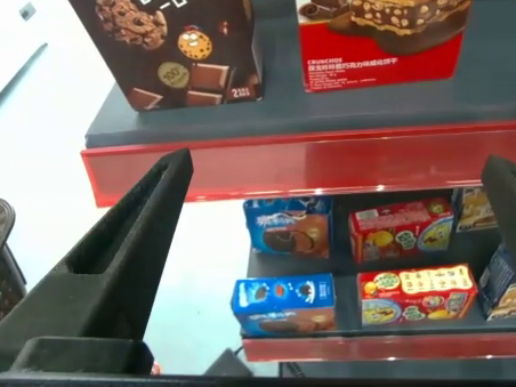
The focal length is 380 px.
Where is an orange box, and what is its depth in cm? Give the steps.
Position in the image: (412, 295)
Opposite edges: (361, 299), (476, 289)
Size in pixels = sqrt((476 - 361)**2 + (299 - 289)**2) = 115 px
Actual size ~ 14.1 cm
Depth = focal length * actual size / size in pixels = 380 * 14.1 / 115 = 46.6 cm
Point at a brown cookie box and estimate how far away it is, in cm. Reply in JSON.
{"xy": [168, 23], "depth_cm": 19.9}
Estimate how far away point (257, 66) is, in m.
0.225
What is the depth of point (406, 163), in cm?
22.6
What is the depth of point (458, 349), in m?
0.518
